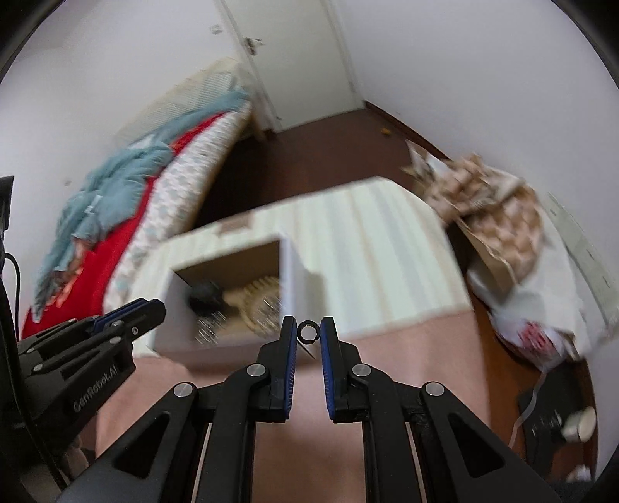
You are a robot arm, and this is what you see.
1. Tell me which of the pink suede-like cover at (406, 348) and point (259, 173) sits nearer to the lens.
pink suede-like cover at (406, 348)
2. Estimate the distance between the camera and point (207, 79). Answer in feet. No need to be exact.
5
3. What is the distance between the camera and point (219, 117) (feet)? No need to be exact.
4
4. Tell me the distance from the viewpoint to point (400, 96). Answer in feet. No need to be exact.
4
